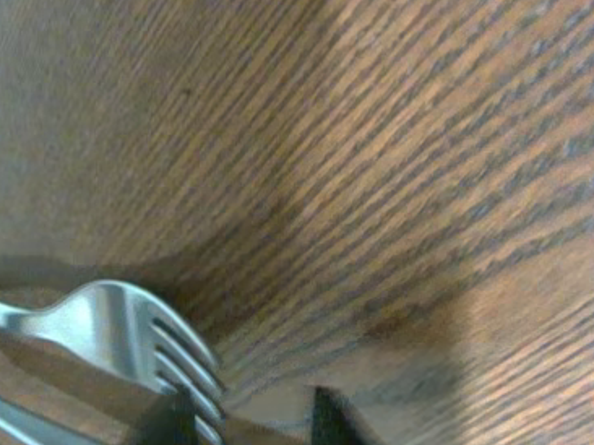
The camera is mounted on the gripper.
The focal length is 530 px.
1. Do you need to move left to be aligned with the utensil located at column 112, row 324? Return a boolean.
True
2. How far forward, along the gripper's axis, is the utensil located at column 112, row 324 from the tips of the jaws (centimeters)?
Approx. 4.4 centimetres.
